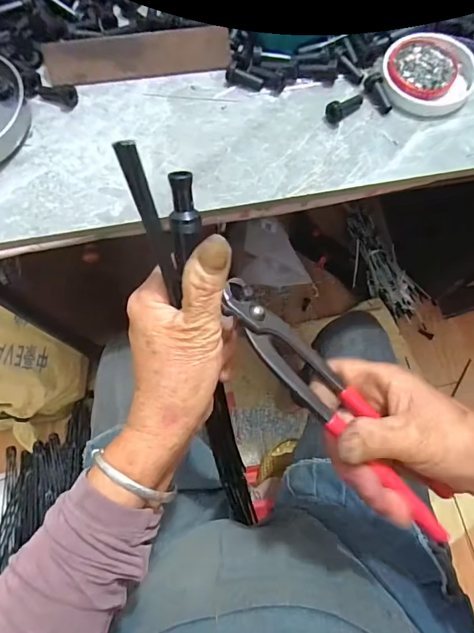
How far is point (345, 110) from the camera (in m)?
0.379
